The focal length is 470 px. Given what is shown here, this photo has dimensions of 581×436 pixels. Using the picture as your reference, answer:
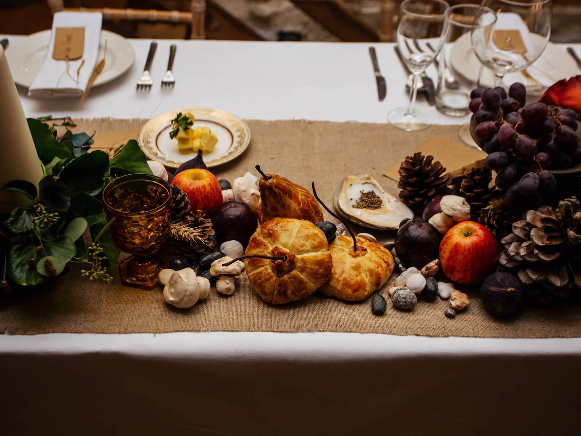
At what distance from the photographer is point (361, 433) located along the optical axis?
751 mm

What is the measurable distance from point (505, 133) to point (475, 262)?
0.20 meters

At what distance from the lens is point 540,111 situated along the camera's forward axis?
677 millimetres

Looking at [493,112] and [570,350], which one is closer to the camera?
[570,350]

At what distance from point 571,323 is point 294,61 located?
3.30 ft

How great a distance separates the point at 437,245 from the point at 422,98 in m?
0.59

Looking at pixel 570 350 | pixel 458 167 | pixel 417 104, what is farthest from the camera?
pixel 417 104

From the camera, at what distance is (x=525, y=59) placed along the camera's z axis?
3.35ft

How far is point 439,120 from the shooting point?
1134mm

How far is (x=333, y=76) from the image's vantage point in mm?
1300

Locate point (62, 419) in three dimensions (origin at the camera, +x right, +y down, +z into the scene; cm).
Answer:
(-35, 31, 72)

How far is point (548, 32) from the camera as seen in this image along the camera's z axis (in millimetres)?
973

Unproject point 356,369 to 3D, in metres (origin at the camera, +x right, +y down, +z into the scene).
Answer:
(0.09, 0.21, 0.66)

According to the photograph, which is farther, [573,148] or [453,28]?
[453,28]

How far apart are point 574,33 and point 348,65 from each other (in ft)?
8.43

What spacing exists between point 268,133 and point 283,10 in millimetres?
2336

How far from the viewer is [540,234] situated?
64cm

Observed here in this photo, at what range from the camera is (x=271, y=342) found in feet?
2.12

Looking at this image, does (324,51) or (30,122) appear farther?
(324,51)

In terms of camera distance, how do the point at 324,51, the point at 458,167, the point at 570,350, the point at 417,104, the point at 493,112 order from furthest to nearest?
the point at 324,51, the point at 417,104, the point at 458,167, the point at 493,112, the point at 570,350

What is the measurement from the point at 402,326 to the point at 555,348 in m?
0.21

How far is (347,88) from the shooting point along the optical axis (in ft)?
4.11

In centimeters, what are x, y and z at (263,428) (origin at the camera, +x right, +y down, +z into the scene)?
(-4, 33, 74)
